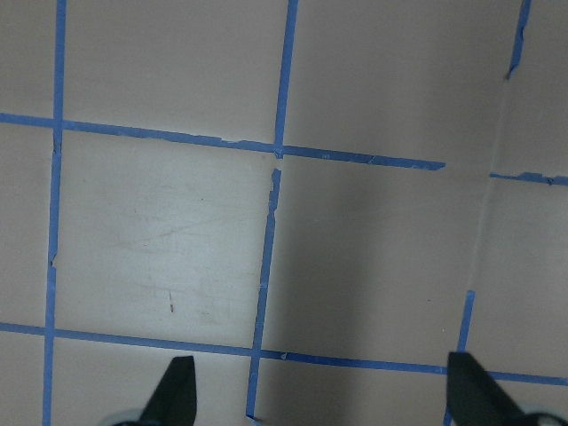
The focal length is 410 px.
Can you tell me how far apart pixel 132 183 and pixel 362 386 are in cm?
35.7

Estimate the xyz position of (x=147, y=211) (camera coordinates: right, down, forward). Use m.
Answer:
(-0.154, -0.003, 0.458)

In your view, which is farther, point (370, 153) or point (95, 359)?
point (95, 359)

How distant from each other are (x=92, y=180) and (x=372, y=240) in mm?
317

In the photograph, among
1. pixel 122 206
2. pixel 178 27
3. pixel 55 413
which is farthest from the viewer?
pixel 55 413

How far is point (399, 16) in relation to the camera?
16.95 inches

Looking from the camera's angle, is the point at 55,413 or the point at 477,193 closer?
the point at 477,193

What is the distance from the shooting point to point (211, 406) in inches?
19.48

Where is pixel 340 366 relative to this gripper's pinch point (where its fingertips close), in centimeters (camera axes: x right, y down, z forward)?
(5.2, 12.4, 32.9)

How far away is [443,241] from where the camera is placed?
46.8cm

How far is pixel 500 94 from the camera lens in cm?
44.4

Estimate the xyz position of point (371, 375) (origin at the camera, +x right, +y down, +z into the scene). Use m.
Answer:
(0.102, 0.193, 0.492)

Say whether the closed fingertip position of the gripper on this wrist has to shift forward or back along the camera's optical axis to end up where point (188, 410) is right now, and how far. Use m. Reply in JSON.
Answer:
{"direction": "back", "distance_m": 0.025}

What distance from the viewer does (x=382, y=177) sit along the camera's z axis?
45.6 cm

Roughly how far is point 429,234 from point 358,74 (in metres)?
0.195

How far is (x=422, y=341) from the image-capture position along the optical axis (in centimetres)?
48.6

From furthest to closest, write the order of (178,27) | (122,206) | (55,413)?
(55,413) > (122,206) > (178,27)

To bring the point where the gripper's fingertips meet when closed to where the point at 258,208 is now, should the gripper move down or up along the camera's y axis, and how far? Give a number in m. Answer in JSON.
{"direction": "up", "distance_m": 0.065}

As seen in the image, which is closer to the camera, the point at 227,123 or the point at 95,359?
the point at 227,123

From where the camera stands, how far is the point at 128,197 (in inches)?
17.92

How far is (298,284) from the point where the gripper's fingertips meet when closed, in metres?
0.314

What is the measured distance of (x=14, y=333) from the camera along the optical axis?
47.7cm

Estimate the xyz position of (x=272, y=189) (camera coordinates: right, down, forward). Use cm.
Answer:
(-1.6, -2.8, 45.6)

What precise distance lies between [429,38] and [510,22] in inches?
3.46

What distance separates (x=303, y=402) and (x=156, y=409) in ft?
1.395

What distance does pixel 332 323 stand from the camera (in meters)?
0.481

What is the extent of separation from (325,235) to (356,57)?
195 mm
